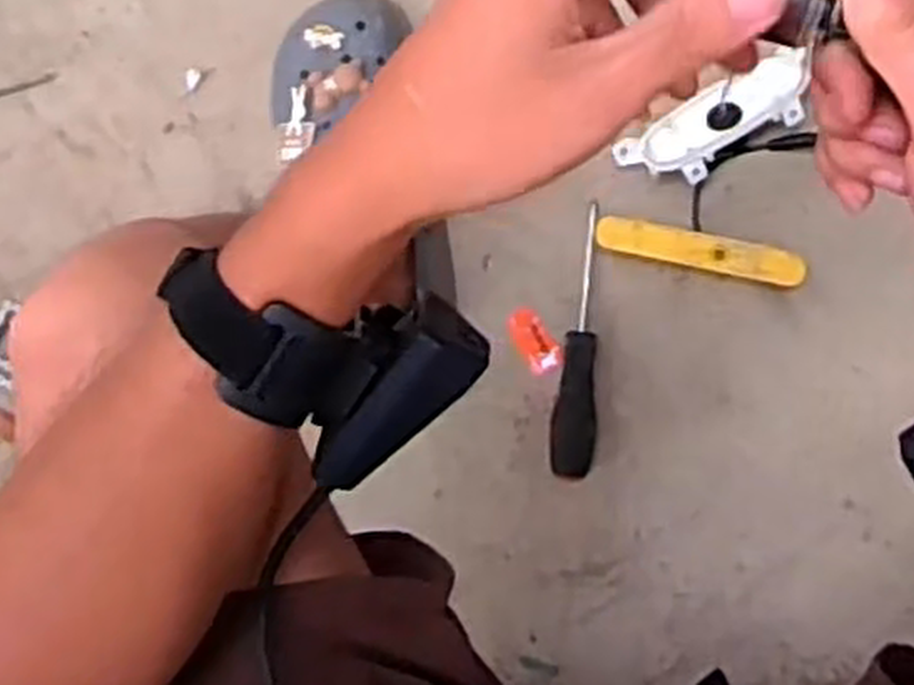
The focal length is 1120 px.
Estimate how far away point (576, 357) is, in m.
0.811
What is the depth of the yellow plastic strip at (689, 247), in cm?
81.7
